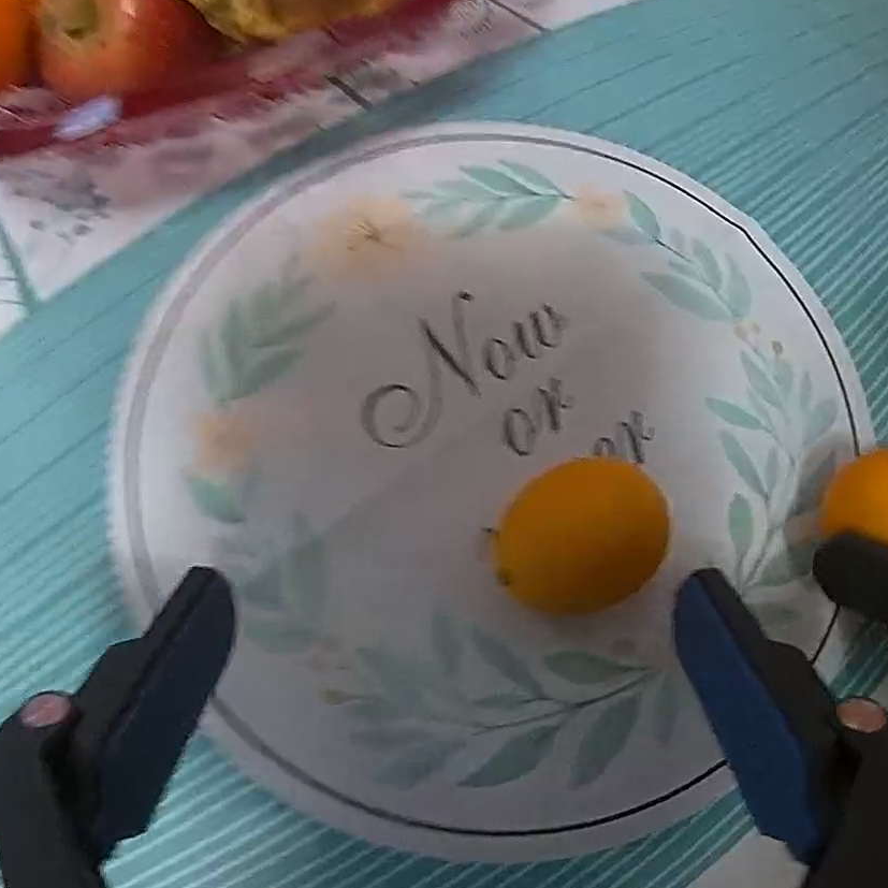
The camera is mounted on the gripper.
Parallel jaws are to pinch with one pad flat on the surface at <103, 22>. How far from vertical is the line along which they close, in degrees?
43 degrees

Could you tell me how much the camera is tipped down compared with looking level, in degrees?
70 degrees

